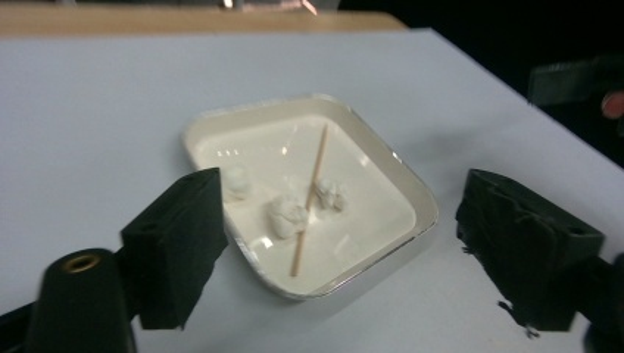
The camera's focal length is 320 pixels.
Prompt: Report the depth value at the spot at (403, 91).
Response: 38.3 cm.

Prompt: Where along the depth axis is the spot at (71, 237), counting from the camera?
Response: 16.7 cm.

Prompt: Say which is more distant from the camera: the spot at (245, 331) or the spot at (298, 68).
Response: The spot at (298, 68).

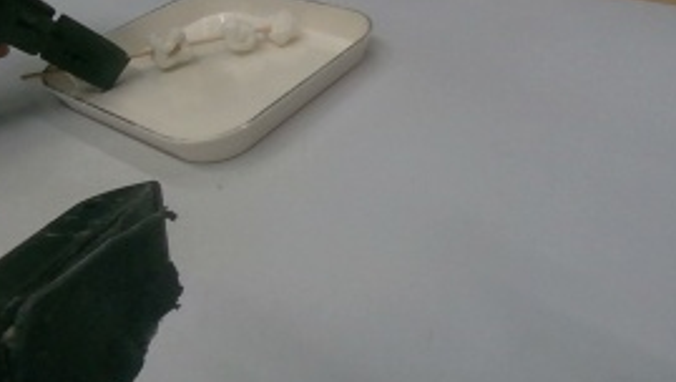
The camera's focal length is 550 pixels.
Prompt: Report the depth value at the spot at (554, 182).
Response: 23.0 cm.

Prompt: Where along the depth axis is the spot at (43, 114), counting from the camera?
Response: 31.7 cm.

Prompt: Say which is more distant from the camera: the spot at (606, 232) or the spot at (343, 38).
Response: The spot at (343, 38).

